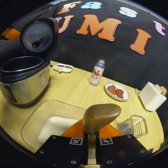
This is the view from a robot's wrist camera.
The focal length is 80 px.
1. Which of these two is further from the camera: the small divided dish at pixel column 63, row 67, the wooden table at pixel column 73, row 91?
small divided dish
2. Please tell me the depth of the drink bottle at pixel column 97, row 72 as seen from the camera. I need it in cm. Digits only.
44.5
3. dist the small divided dish at pixel column 63, row 67 to the wooden table at pixel column 73, row 91 (cm)? Digits only.
33.9
4. Range to point column 76, row 53 (cm)? Digits only.
68.3
5. How far are point column 76, row 53 and the drink bottle at pixel column 97, row 72 from each other (cm)? Digits only.
38.6
